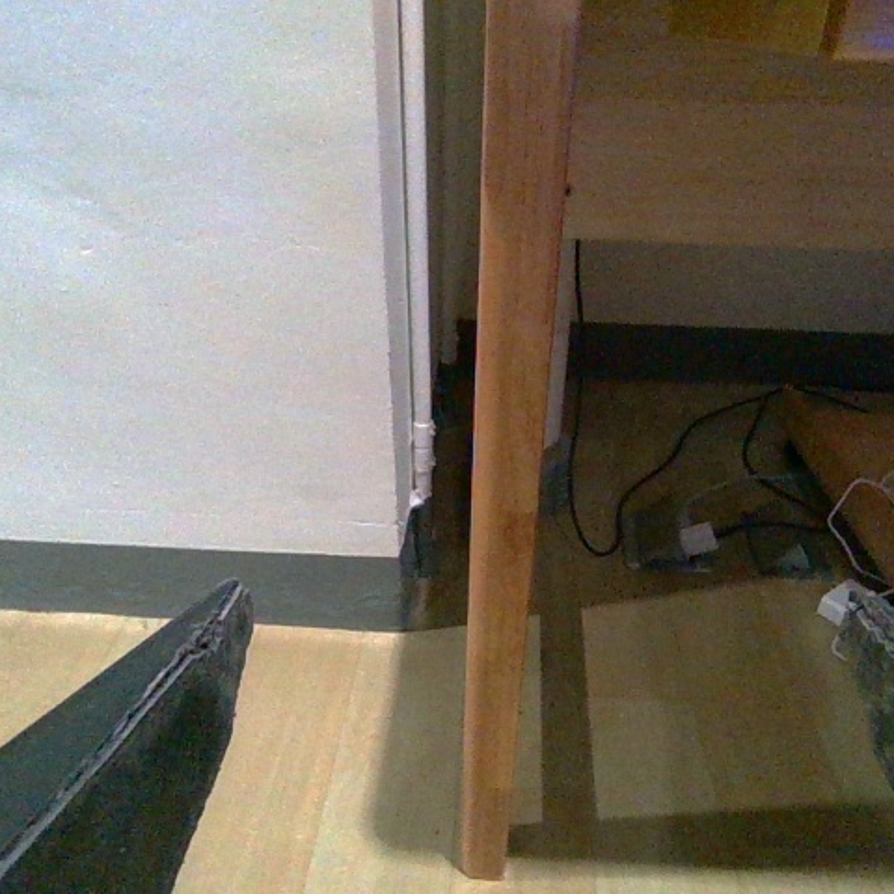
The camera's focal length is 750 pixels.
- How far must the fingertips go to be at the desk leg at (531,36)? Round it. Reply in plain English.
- The Euclidean distance from the gripper fingertips to the desk leg at (531,36) is 29 centimeters.
